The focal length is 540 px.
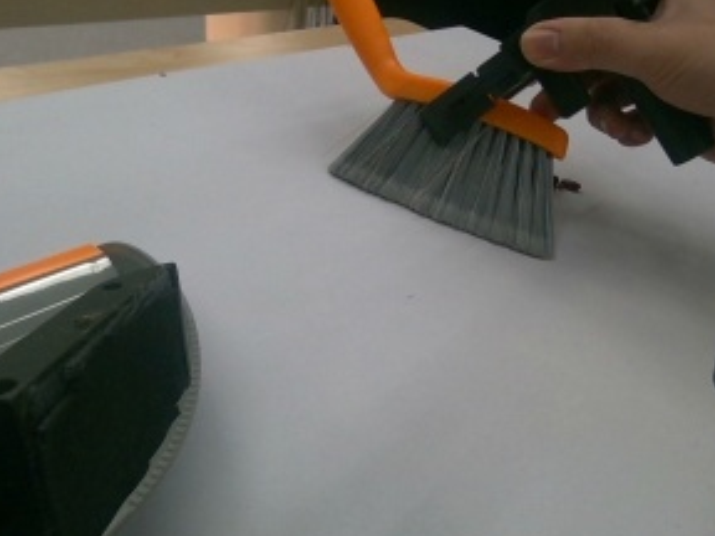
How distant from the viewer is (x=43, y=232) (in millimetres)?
265

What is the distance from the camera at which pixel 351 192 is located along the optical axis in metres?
0.330

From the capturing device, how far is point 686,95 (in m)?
0.239

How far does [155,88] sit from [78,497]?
0.396 m

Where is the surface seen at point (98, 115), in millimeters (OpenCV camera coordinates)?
(-169, -100, 364)

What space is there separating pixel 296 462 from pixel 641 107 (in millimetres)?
239

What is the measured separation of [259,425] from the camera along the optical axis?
0.198 m

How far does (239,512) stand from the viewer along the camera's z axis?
173 millimetres

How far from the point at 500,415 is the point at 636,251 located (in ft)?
0.568

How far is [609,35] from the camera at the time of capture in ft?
0.786

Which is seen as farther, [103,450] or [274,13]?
[274,13]

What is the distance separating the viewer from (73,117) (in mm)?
356

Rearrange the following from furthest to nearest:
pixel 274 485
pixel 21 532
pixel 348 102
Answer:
pixel 348 102 → pixel 274 485 → pixel 21 532

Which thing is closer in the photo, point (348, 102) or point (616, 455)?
point (616, 455)

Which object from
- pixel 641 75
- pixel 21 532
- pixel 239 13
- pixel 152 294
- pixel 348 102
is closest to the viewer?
pixel 21 532

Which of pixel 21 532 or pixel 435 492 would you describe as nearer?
pixel 21 532

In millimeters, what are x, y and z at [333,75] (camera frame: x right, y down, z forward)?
(-20, -169, 477)

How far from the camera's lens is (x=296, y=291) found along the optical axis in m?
0.256

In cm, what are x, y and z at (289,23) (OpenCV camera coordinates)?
(-21.8, -79.4, 177.0)

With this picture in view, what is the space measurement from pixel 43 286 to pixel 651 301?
0.295 meters

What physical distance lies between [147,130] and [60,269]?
0.151 meters

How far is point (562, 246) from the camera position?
0.314 metres

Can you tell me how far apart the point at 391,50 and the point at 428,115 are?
0.048m
